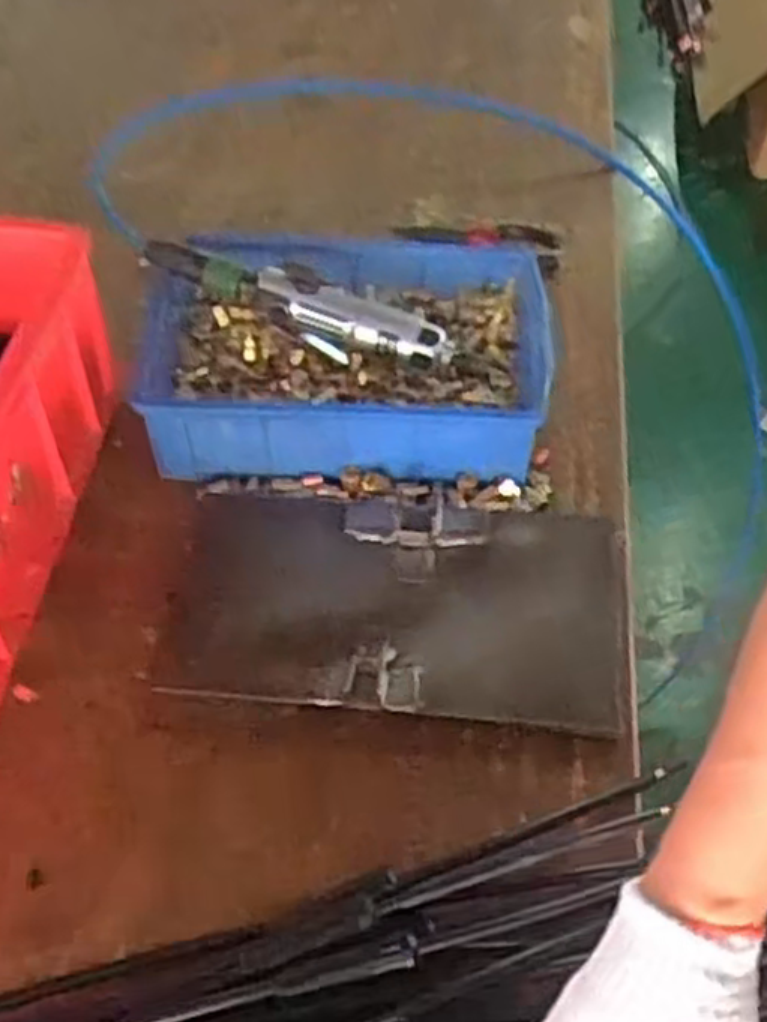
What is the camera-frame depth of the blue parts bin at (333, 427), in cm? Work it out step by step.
Edges: (134, 358), (556, 358)
Actual size across the line of sight ≈ 31.8 cm
Size in pixels = 556 - 134 = 422 px
Focal length ≈ 1080 px
Depth = focal length · actual size / size in pixels = 1080 · 31.8 / 422 = 81.4 cm
